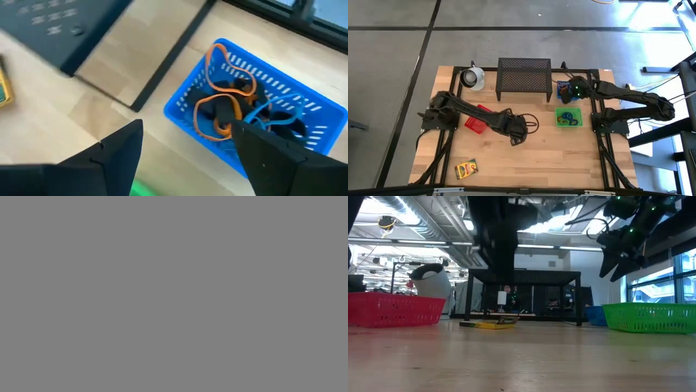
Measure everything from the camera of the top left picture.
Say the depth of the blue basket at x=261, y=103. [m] ~0.199 m
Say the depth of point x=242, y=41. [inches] ~10.4 in
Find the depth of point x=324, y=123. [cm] ~18.5 cm
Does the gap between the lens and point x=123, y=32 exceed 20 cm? yes
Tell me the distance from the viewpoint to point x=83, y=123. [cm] ~25.6 cm
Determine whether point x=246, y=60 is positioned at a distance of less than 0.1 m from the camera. no
